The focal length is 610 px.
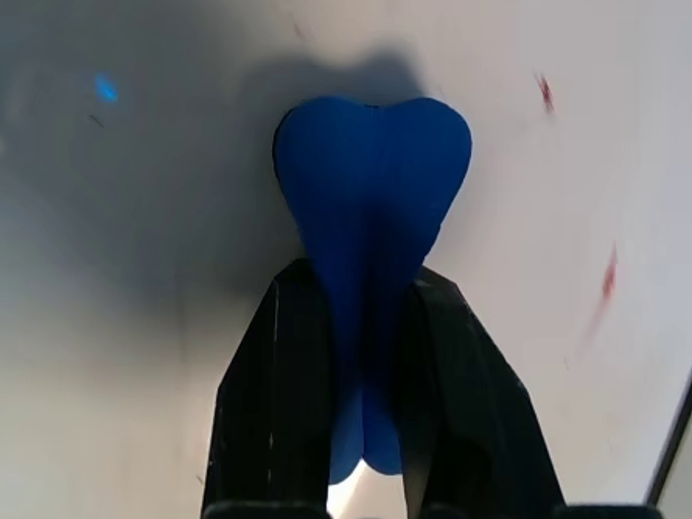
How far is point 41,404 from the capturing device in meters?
0.109

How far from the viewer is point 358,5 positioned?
4.06 inches

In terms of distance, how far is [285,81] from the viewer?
0.341 ft

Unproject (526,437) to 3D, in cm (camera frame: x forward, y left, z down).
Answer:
(8.0, -2.3, 2.3)

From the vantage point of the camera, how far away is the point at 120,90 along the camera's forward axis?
97 millimetres

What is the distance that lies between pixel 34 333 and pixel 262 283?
0.041 m

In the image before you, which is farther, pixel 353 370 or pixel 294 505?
pixel 353 370

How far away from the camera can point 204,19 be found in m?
0.097

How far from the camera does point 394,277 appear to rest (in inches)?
4.15

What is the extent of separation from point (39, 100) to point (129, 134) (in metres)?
0.015

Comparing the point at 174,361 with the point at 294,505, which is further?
the point at 174,361

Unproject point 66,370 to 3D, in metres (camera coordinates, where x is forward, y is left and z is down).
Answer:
(0.109, 0.051, 0.020)

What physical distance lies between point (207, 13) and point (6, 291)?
0.058 meters

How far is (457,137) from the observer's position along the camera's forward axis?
0.103m

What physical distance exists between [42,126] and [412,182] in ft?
0.200

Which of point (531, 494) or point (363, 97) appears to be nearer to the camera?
point (531, 494)

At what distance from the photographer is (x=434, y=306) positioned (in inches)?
3.92

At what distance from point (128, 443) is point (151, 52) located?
0.239 feet

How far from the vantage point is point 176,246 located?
10.7cm

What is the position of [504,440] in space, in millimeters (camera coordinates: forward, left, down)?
(79, -20, 23)

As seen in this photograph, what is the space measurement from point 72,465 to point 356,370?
5.8cm
